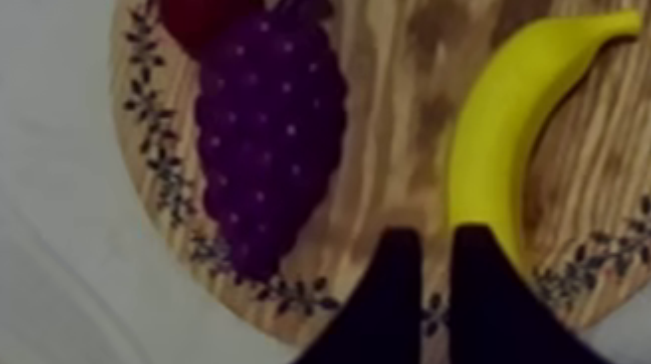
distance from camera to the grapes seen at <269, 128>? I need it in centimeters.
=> Around 32.9 centimetres
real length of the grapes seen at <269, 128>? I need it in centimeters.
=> Around 12.7 centimetres
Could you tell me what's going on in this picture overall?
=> A round wooden board rests on a pale grey-white surface, holding a yellow banana, a bunch of purple grapes and part of a dark red, rounded object at the top edge. Two dark gripper fingers reach in from the bottom, close to the lower part of the banana. The picture is somewhat blurry and dim.
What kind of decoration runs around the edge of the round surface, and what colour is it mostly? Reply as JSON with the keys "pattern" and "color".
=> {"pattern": "leafy vine", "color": "dark"}
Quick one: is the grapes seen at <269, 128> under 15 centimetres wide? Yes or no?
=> Yes
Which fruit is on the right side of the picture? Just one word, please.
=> Banana
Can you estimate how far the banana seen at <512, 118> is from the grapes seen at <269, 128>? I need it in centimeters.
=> Around 10.4 centimetres
